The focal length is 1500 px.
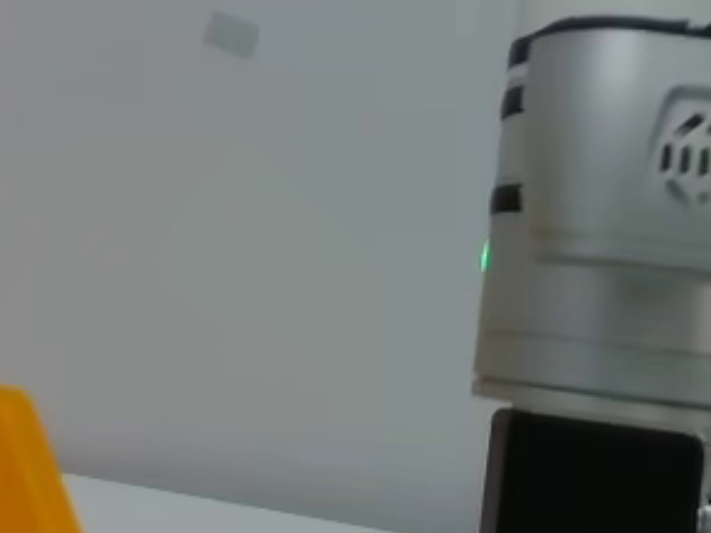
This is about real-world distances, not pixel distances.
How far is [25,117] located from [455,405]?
0.297m

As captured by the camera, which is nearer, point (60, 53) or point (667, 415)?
point (667, 415)

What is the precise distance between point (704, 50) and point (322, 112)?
538 mm

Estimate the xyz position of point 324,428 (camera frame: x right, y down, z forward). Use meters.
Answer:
(-0.018, 0.093, 0.864)

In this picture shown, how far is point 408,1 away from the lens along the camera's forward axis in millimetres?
837

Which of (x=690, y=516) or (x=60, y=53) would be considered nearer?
(x=690, y=516)

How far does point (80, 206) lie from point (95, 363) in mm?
93

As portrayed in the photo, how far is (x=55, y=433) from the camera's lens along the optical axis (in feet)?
2.883

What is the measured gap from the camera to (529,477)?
0.332 meters

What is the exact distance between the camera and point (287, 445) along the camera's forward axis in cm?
86.7

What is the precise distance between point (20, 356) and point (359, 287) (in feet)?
0.670

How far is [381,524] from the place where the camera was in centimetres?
86.7

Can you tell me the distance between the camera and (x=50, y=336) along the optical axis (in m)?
0.872

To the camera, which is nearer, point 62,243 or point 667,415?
point 667,415

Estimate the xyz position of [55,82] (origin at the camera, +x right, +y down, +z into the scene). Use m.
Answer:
(-0.173, -0.106, 0.855)

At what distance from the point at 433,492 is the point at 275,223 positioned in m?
0.176

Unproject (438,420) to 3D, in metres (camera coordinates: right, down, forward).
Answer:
(0.046, 0.087, 0.858)

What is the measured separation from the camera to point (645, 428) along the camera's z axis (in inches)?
13.00

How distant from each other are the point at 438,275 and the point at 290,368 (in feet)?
0.328

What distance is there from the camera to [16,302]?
0.872 m

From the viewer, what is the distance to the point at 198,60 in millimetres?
848
